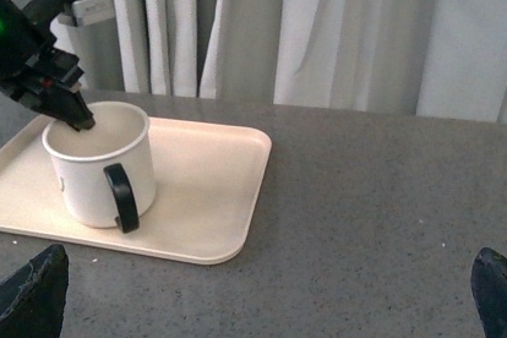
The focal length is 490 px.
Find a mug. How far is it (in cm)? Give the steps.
Position in the image: (103, 167)
Opposite edges: (58, 186), (149, 153)
Size in pixels = sqrt((149 - 58)^2 + (186 - 153)^2) = 97 px
Real size: about 8.8 cm
Depth = focal length * real size / size in pixels = 490 * 8.8 / 97 = 44.5 cm
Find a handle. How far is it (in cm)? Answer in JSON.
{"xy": [127, 219], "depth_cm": 42.8}
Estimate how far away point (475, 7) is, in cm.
54.7
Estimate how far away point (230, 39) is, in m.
0.65
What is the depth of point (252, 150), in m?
0.58
